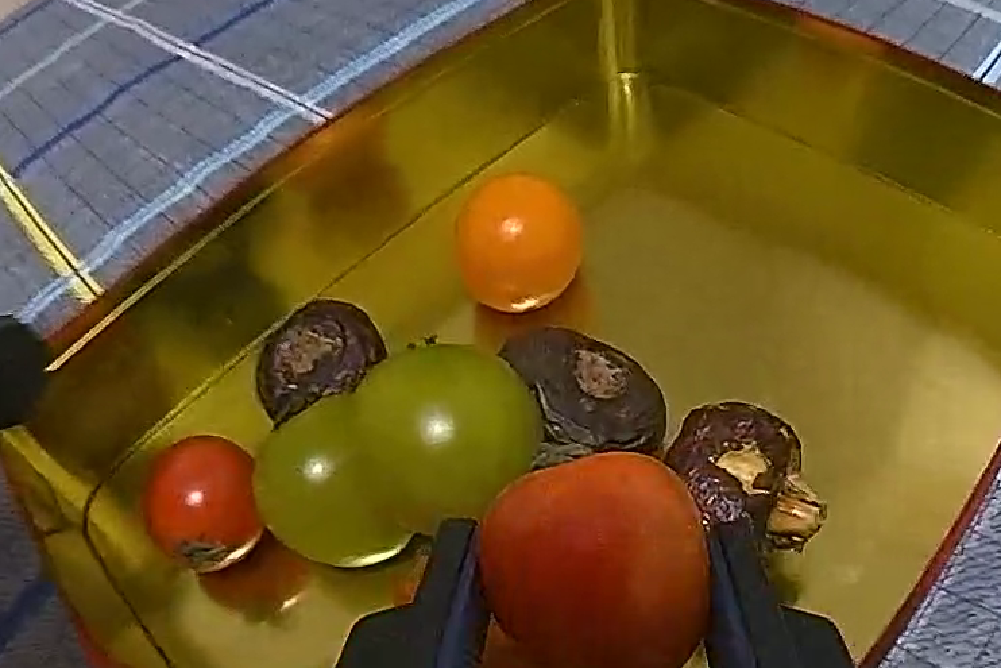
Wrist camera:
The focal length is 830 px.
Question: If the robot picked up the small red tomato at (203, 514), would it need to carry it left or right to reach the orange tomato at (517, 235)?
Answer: right

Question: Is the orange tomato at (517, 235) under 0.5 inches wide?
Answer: no

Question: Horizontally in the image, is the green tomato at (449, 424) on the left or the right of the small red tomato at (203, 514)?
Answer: right

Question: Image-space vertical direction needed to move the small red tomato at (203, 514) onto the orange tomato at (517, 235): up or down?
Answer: up

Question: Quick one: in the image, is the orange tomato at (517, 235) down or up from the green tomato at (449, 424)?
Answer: up

